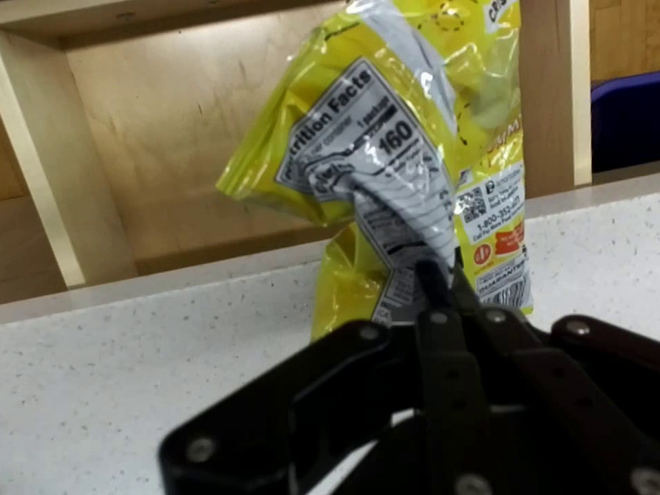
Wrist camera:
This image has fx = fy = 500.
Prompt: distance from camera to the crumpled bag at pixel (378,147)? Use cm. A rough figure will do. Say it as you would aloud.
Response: fourteen centimetres

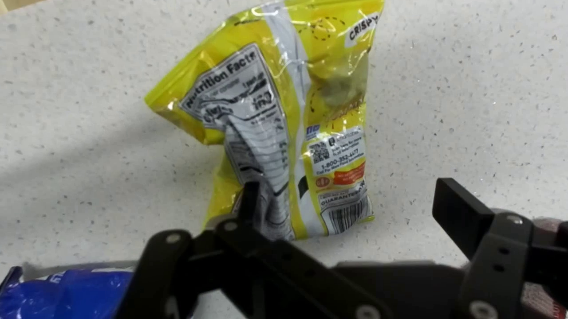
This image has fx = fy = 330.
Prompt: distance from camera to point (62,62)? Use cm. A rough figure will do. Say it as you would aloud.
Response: nineteen centimetres

